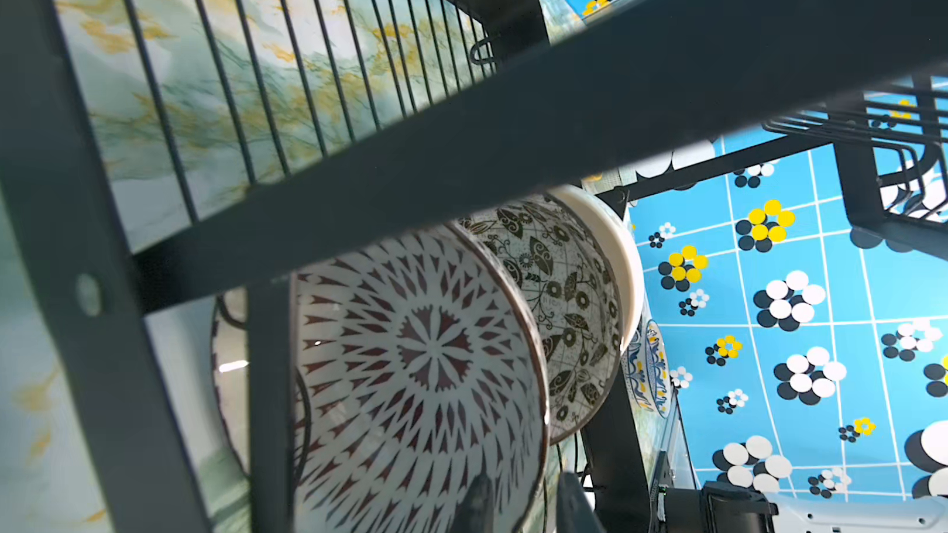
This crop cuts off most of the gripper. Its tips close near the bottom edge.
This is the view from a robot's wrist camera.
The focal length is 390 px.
is it lined up with the patterned bowl located at (x=419, y=393) within 2.4 centimetres or not
True or false?
=> false
What is the depth gap between the gripper fingertips and the patterned bowl located at (x=419, y=393), along the approach direction only?
=> 5.4 centimetres
